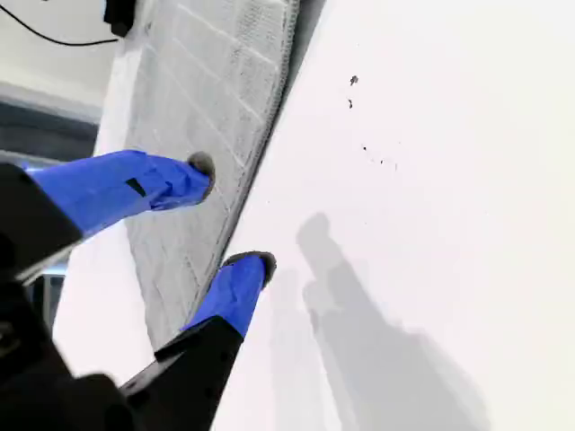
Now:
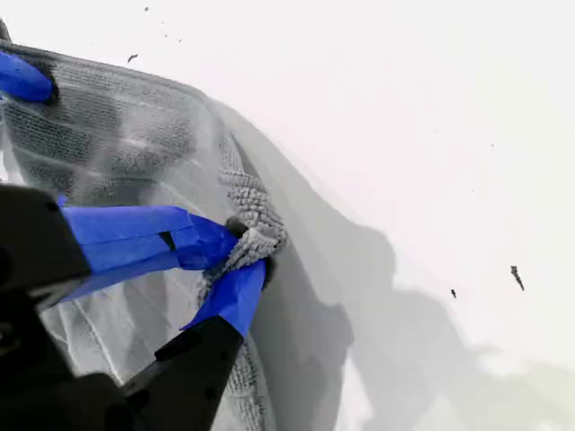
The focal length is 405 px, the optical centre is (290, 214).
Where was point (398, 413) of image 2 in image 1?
[340, 61]
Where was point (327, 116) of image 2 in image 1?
out of view
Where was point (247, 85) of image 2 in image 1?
out of view
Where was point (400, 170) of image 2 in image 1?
out of view
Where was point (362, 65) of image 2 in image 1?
out of view
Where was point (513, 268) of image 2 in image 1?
out of view
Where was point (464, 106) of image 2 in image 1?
out of view
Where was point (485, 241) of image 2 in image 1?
out of view
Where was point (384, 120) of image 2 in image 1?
out of view
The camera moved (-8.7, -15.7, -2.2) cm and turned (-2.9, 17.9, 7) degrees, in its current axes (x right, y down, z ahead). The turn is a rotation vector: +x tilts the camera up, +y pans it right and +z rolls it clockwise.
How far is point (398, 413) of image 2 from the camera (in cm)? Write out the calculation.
Same point in image 1: (340, 61)
Lens distortion: small
Without the rotation = (340, 61) rotated by (2.9, -17.9, -7) degrees = (191, 37)
Disparity in y = 37 − 413 = -376 px
Pixels from centre = 37 − 214 = -177 px
Depth = (focal length × move down − pixels from centre × move ahead) ÷ disparity = (405 × (-15.7) − (-177) × (-2.2)) ÷ (-376) = (-6358.5 − 389.4) ÷ (-376) = -6747.9 ÷ (-376) = 17.9 cm
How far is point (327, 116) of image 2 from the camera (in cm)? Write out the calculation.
Same point in image 1: out of view, so can't triangulate
Depth by eye ≈ 19.0 cm
